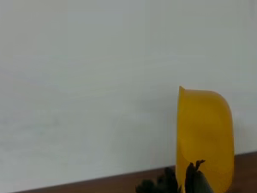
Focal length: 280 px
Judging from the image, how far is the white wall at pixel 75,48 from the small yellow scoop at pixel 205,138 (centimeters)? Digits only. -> 25.0
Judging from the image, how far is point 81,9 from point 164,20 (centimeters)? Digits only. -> 9.2
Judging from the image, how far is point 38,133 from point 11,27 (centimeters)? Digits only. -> 16.1
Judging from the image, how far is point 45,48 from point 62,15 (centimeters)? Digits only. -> 4.5
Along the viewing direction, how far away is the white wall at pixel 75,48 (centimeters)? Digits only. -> 33.8
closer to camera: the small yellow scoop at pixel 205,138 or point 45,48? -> small yellow scoop at pixel 205,138
